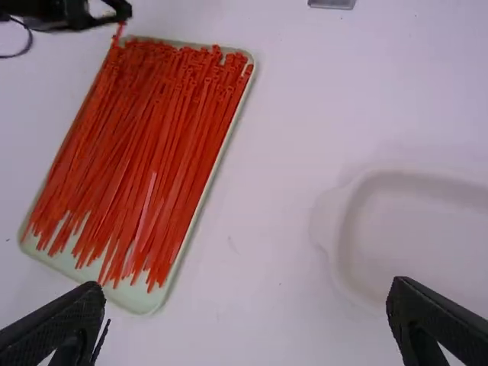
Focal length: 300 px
Approach-axis distance from fingertips to the white container at (335, 221), please. (Unit: cm) Answer: 17.7 cm or so.
Say whether the arm needs to shift left or right to align with the white container at (335, 221). Answer: It's right for the white container at (335, 221).
